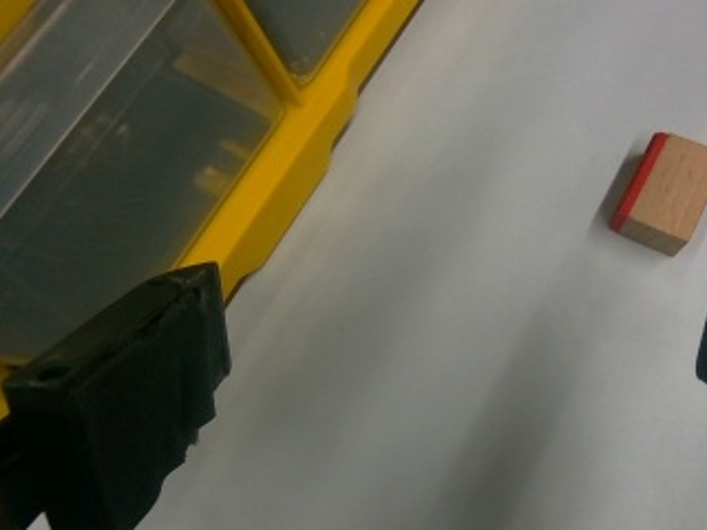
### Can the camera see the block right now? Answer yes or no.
Yes.

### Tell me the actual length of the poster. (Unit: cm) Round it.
This image doesn't seem to have a poster in it.

